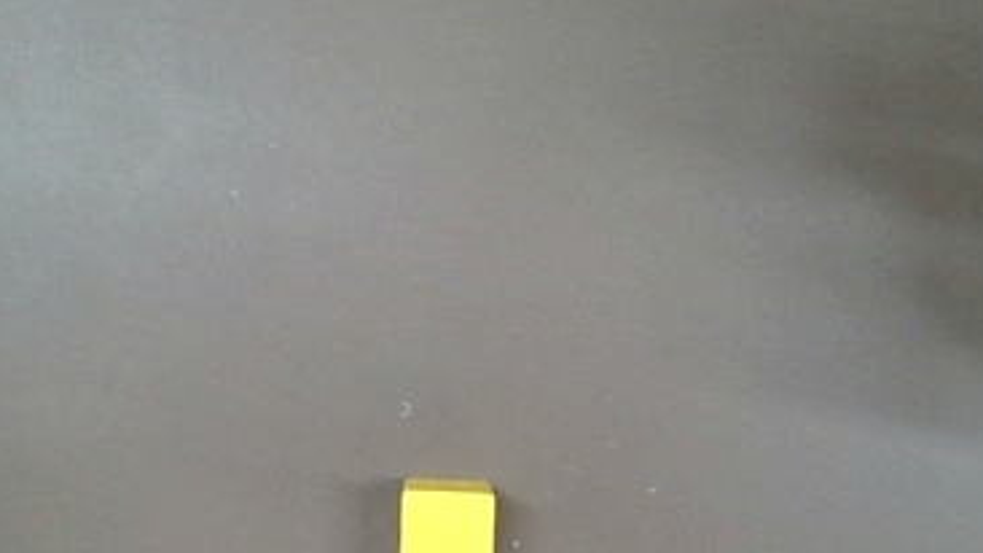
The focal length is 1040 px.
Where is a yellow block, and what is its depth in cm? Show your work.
Position in the image: (444, 514)
Edge pixels: (400, 529), (491, 533)
Apparent size = sqrt((491 - 400)^2 + (533 - 529)^2) = 91 px
Actual size: about 5.0 cm
Depth = focal length * actual size / apparent size = 1040 * 5.0 / 91 = 57.1 cm
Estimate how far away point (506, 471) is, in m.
0.608
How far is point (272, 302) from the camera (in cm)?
60.9
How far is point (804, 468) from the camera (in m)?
0.593
